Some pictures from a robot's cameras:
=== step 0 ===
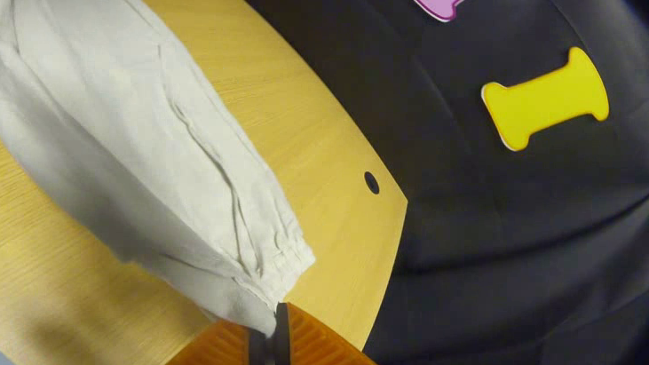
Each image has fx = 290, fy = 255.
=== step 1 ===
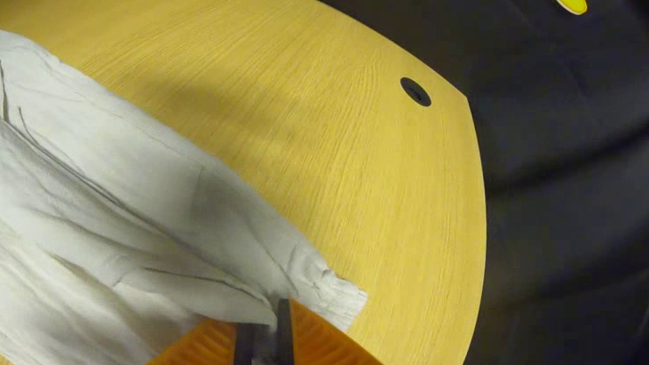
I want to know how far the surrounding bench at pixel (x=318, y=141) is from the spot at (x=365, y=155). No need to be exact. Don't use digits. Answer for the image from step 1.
forty-five millimetres
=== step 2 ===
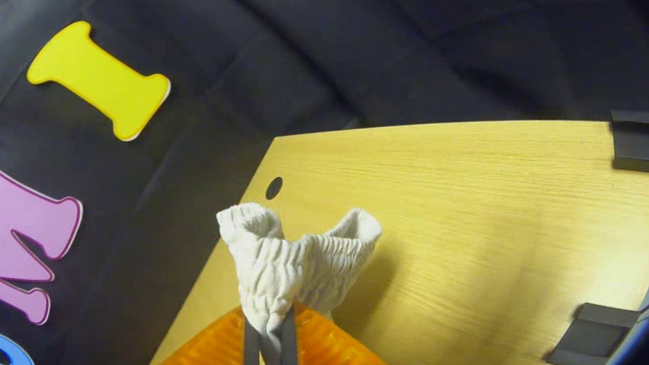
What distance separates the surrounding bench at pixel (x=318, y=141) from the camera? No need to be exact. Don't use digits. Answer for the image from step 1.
two hundred twenty-three millimetres
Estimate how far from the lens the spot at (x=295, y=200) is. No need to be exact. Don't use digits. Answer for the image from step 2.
five hundred seventeen millimetres
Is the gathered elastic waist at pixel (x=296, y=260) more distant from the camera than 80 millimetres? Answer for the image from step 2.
yes
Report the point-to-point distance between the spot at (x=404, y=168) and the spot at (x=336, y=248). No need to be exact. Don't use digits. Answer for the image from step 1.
one hundred eighteen millimetres
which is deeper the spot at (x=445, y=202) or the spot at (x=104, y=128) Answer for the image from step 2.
the spot at (x=104, y=128)
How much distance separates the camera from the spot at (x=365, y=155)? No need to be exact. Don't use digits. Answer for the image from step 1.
two hundred forty-one millimetres
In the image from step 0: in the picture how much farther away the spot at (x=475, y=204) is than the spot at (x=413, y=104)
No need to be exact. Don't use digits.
ninety-eight millimetres
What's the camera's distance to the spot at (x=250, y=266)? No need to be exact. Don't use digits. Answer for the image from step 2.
one hundred thirty-four millimetres
